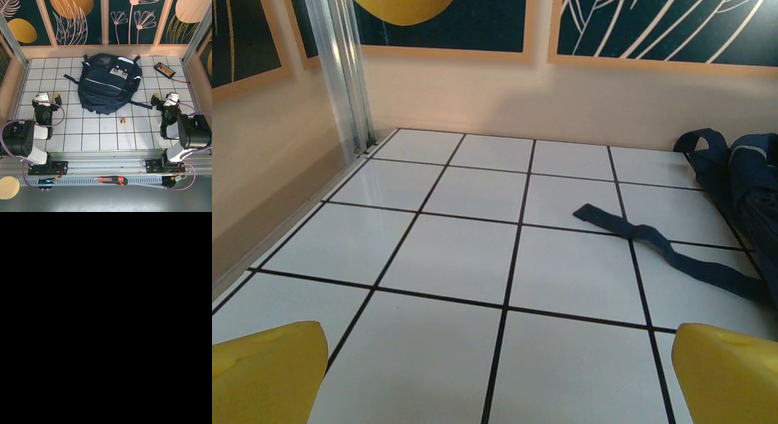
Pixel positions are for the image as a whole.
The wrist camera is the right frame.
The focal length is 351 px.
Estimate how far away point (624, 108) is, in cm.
44.9
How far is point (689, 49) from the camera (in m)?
0.401
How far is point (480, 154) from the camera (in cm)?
45.0
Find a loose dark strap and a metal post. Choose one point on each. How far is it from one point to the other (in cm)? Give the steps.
Loose dark strap: at (654, 243), depth ~ 29.6 cm
Metal post: at (346, 74), depth ~ 46.1 cm
Gap across the image ~ 39.4 cm
Depth gap = 46.1 - 29.6 = 16.5 cm
Total distance = sqrt(gap across the image**2 + depth gap**2) = sqrt(39.4**2 + 16.5**2) = 42.7 cm
